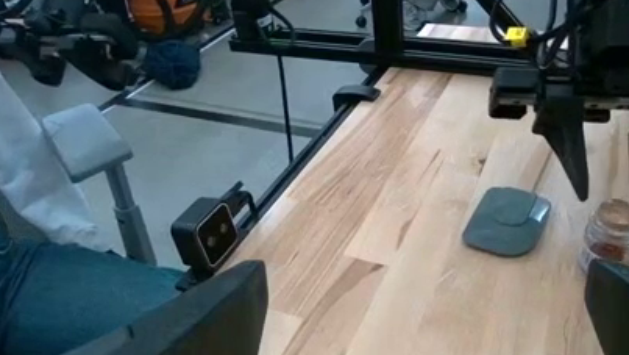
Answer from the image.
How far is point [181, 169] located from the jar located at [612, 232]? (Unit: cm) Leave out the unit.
208.6

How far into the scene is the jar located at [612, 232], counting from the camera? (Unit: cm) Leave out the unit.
36.7

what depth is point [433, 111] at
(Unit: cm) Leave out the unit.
63.5

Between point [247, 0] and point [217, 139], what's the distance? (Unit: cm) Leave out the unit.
167.6

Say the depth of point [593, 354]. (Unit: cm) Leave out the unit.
32.5

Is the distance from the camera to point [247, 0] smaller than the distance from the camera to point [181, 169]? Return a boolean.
true

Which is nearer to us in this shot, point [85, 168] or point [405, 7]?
point [85, 168]

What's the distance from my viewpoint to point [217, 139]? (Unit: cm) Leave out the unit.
247.6

